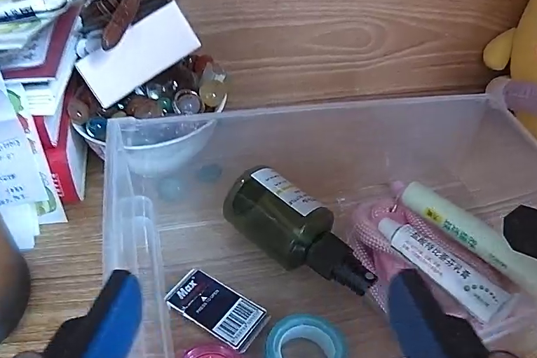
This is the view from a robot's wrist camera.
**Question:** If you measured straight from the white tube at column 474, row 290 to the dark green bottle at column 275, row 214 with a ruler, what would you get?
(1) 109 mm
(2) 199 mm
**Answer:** (1) 109 mm

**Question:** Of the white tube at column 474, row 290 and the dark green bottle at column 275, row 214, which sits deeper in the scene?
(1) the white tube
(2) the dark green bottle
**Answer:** (2) the dark green bottle

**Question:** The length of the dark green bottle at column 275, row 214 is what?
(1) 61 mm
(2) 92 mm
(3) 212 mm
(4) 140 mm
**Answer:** (2) 92 mm

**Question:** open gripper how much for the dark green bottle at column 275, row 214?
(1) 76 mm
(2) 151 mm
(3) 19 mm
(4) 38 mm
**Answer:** (4) 38 mm

